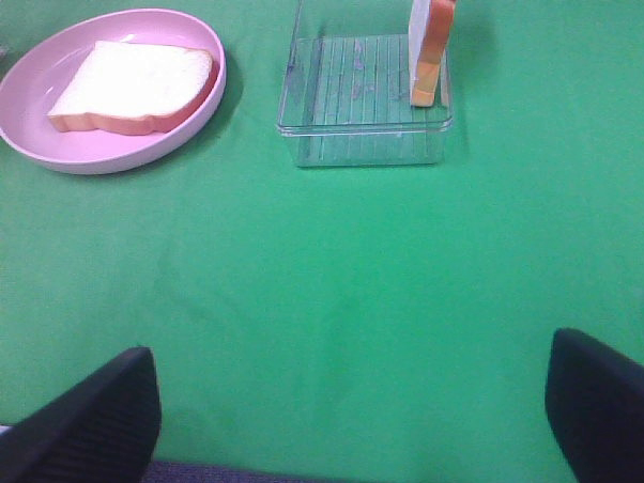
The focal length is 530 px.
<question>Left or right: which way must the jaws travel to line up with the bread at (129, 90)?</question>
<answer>left</answer>
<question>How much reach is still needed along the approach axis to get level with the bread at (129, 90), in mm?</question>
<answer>379</answer>
